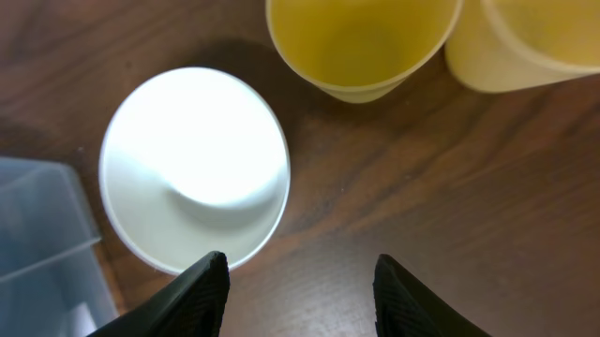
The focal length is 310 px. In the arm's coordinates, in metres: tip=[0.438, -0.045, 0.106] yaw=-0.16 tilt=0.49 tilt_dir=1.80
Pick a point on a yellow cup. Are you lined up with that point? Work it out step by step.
Yellow cup: at (354, 43)
Going straight down, the gripper lands at: (330, 222)
Offset right in the picture ≈ 0.015 m
Offset up in the picture ≈ 0.119 m
Picture right, in the arm's axes = (cos(yaw), sin(yaw)) = (cos(-0.16), sin(-0.16)) = (0.987, -0.159)
Picture up, in the arm's axes = (-sin(yaw), cos(yaw)) = (0.159, 0.987)
Move = offset right * picture right + offset up * picture up = 0.015 * (0.987, -0.159) + 0.119 * (0.159, 0.987) = (0.034, 0.115) m
New position = tip + move = (0.438, -0.045) + (0.034, 0.115) = (0.472, 0.070) m
Length of the move = sqrt(0.034^2 + 0.115^2) = 0.120 m
Lined up (within 0.02 m)? 0.120 >= 0.02, so no
